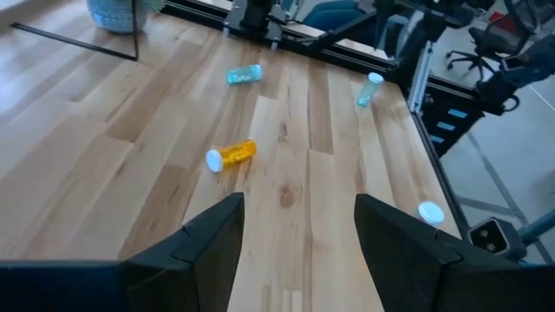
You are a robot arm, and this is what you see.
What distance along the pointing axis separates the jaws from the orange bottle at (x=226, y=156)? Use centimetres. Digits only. 23.0
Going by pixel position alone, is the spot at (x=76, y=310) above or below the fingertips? below
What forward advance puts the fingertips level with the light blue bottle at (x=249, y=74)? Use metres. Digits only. 0.421
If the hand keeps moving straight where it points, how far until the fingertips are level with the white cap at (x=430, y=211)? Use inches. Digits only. 7.0
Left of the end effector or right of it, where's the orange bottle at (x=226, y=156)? left
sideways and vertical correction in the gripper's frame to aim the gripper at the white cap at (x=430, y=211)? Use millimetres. 159 right; 109 down
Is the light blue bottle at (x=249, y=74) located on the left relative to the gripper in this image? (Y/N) Y
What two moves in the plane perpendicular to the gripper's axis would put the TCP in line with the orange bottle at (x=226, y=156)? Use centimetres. 7.6 left; 6.1 down
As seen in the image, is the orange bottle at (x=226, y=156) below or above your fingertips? above
